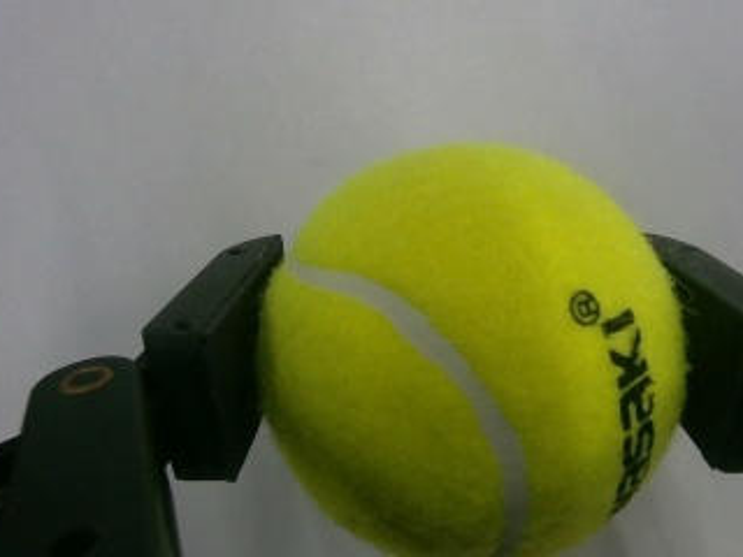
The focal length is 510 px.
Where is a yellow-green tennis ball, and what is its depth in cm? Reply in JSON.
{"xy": [472, 370], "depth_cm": 6.4}
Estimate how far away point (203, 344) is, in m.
0.070
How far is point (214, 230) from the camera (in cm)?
12.9
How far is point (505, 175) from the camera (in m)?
0.072
